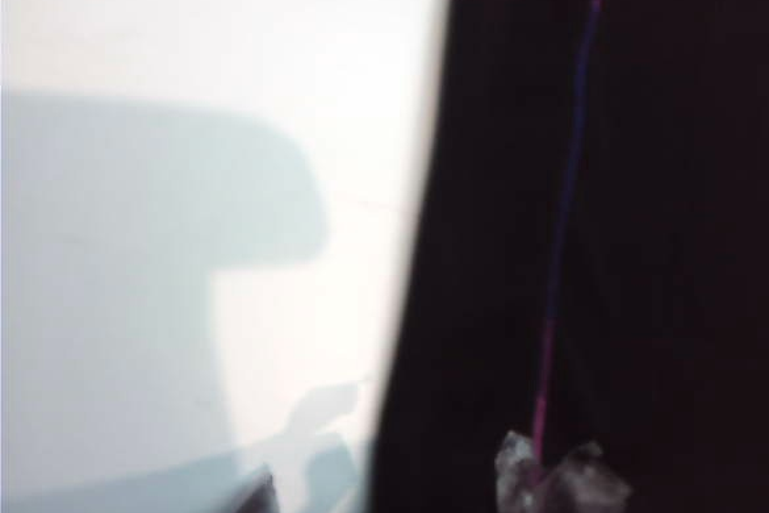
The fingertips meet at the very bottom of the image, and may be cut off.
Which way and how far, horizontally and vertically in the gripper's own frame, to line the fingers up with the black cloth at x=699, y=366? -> To line the gripper up with the black cloth at x=699, y=366 in its own frame, it should move 9.5 centimetres right and 4.3 centimetres down.
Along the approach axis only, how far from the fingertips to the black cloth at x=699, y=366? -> Still 9.0 centimetres.
